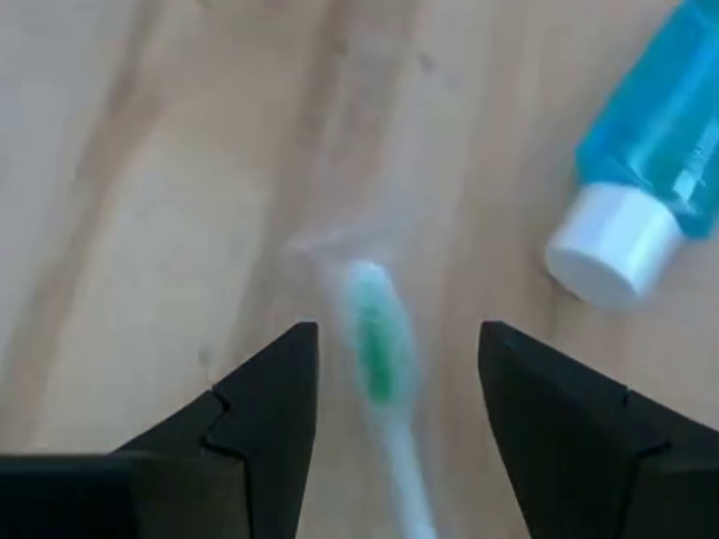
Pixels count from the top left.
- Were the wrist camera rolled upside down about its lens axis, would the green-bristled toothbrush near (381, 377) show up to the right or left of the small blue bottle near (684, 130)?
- Right
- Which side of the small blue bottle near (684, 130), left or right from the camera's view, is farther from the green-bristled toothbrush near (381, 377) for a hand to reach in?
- Right
